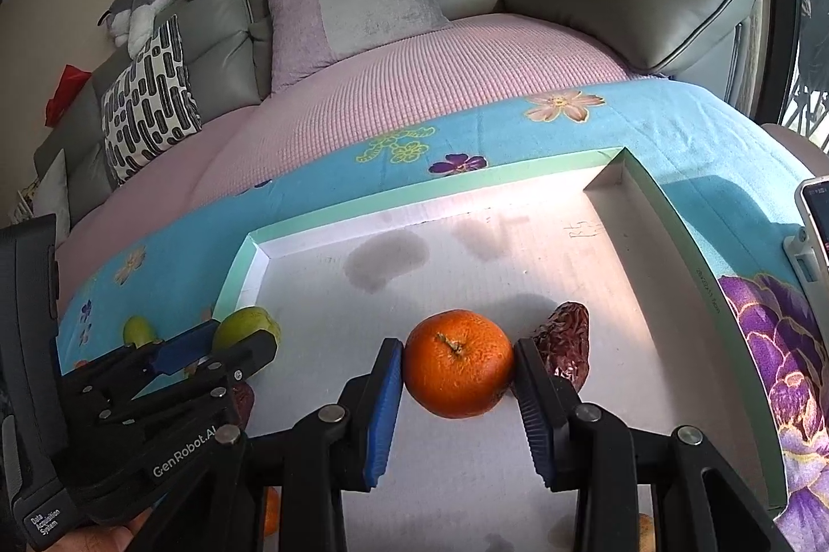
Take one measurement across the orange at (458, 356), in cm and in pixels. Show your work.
Physical size: about 3.7 cm
Edge pixels: (458, 309), (458, 417)
Apparent size = 417 - 309 = 108 px
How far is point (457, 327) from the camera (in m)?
0.11
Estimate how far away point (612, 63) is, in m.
0.40
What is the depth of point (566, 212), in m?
0.22
